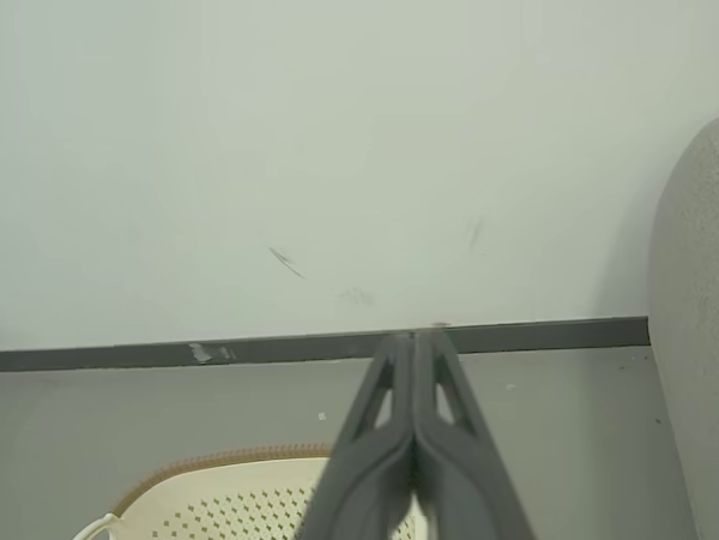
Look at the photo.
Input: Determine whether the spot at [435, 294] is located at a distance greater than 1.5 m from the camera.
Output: nope
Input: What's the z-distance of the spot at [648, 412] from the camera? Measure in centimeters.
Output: I'd say 64.1 cm.
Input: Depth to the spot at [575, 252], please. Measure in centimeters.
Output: About 66.4 cm from the camera.
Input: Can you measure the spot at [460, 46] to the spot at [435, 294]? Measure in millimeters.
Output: 297 mm
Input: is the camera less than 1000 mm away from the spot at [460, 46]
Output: yep
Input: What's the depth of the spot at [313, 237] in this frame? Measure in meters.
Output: The camera is 0.741 m from the spot at [313, 237].
